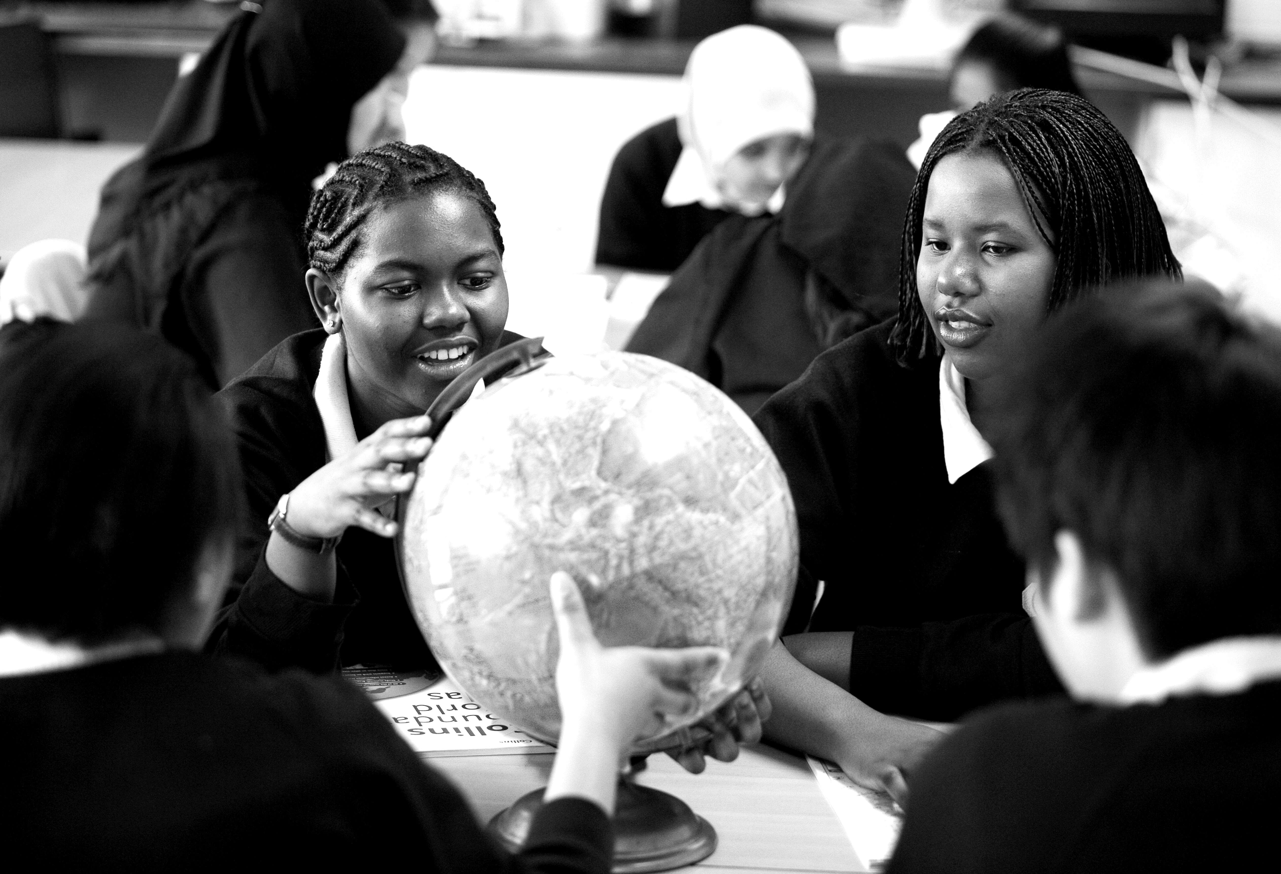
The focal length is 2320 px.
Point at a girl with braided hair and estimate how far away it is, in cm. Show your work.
Pixel: (935, 428)
Endpoints: (838, 760), (1053, 95)
Size in pixels = √((1053 - 838)² + (760 - 95)²) = 699 px
Actual size ≈ 65.1 cm
Depth = focal length × actual size / size in pixels = 2320 × 65.1 / 699 = 216.1 cm
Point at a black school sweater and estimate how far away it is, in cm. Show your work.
Pixel: (901, 538)
Endpoints: (824, 353), (974, 707)
Size in pixels = √((974 - 824)² + (707 - 353)²) = 384 px
Actual size ≈ 36.2 cm
Depth = focal length × actual size / size in pixels = 2320 × 36.2 / 384 = 218.7 cm
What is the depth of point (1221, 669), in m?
1.510
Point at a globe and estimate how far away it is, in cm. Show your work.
Pixel: (600, 525)
Endpoints: (404, 563), (788, 498)
Size in pixels = √((788 - 404)² + (563 - 498)²) = 389 px
Actual size ≈ 29.3 cm
Depth = focal length × actual size / size in pixels = 2320 × 29.3 / 389 = 174.7 cm
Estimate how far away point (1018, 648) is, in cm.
204.6
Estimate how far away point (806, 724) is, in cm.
198.9
